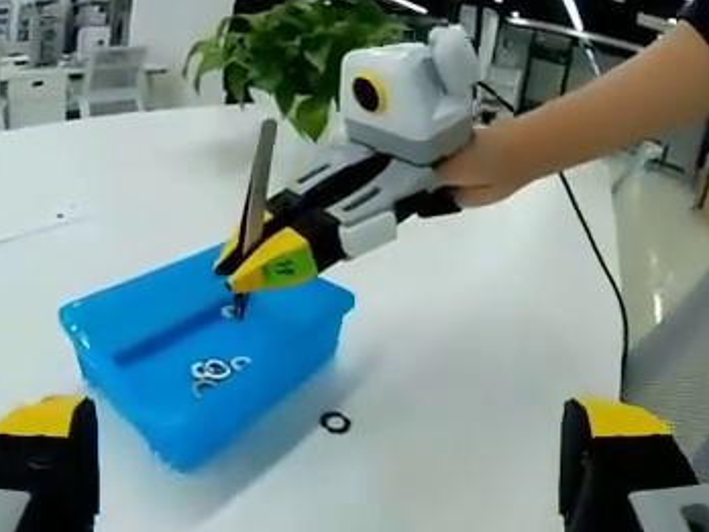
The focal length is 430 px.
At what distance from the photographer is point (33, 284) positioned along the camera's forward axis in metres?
0.308

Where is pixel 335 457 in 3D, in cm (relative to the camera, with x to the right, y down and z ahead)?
(-1.0, 11.3, 23.5)

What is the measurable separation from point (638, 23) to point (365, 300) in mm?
5865

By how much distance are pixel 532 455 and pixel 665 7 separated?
583.5 centimetres

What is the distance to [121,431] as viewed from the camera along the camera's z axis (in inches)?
8.46

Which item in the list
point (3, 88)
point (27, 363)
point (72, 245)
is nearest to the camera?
point (27, 363)

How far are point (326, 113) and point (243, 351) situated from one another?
1.585 feet

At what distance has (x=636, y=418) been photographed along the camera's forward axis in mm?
87

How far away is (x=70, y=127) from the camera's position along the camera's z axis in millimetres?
816

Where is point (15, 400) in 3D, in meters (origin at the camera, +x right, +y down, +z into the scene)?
(-0.212, 0.095, 0.202)

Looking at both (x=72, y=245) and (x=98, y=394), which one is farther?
(x=72, y=245)

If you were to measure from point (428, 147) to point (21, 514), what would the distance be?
0.241 meters

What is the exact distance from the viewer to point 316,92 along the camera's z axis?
2.156 ft

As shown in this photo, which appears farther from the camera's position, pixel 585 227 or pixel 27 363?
pixel 585 227

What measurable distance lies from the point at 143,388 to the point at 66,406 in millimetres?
174

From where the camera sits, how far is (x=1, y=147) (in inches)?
24.66

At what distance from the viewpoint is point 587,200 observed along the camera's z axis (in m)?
0.891

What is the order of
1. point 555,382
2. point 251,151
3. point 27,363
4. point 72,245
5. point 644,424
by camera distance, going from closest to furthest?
point 644,424 → point 27,363 → point 555,382 → point 72,245 → point 251,151

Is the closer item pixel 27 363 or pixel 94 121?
pixel 27 363

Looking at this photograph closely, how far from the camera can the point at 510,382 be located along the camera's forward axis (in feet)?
1.035

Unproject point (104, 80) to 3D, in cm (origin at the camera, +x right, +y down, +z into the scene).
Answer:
(-162.6, -117.3, 226.8)

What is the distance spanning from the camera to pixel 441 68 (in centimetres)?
22.4

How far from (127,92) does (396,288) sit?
2780mm
